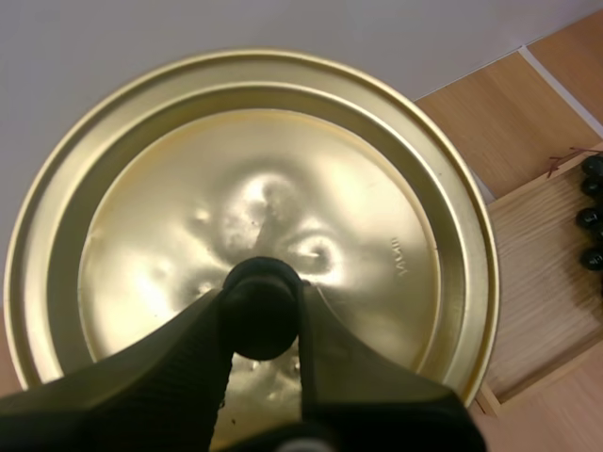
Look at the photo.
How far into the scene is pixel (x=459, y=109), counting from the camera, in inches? Approximately 16.7 inches
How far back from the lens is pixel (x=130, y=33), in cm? Approximately 25.1 centimeters
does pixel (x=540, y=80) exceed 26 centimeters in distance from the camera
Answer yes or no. Yes
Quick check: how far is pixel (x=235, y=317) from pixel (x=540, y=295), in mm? Approximately 340 millimeters
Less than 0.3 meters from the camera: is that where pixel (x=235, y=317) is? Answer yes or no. Yes
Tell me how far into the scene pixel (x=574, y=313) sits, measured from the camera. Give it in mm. Approximately 343 millimeters
